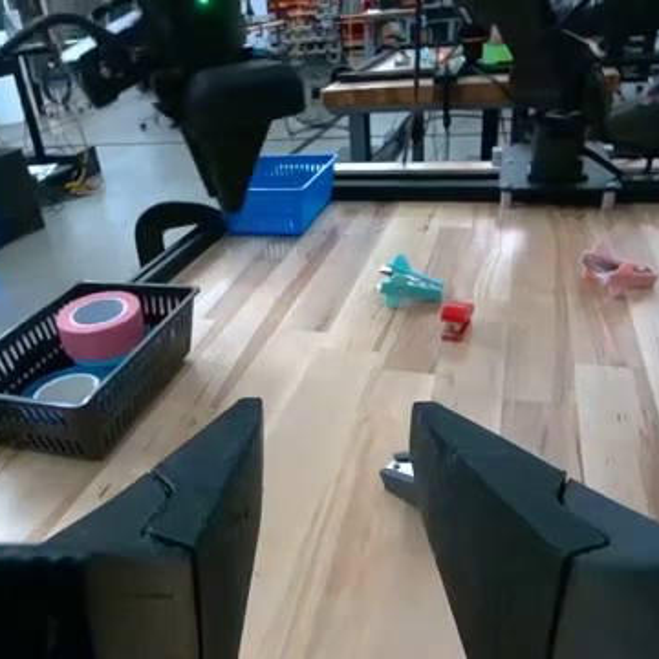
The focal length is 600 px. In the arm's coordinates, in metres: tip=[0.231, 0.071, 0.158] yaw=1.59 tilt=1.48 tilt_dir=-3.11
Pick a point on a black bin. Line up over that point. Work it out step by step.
Black bin: pixel (75, 431)
Going straight down, the gripper lands: below the image
Offset right in the image ≈ -0.148 m
Offset up in the image ≈ 0.202 m
Image right, in the arm's axes = (cos(yaw), sin(yaw)) = (cos(1.59), sin(1.59)) = (-0.019, 1.000)
Image up, in the arm's axes = (-sin(yaw), cos(yaw)) = (-1.000, -0.019)
Move = offset right × image right + offset up × image up = -0.148 × (-0.019, 1.000) + 0.202 × (-1.000, -0.019) = (-0.199, -0.152) m
Goal = tip + move = (0.231, 0.071) + (-0.199, -0.152) = (0.032, -0.081) m
Distance to move = √((-0.199)² + (-0.152)²) = 0.250 m
Lined up already (within 0.02 m)? 0.250 ≥ 0.02, so no
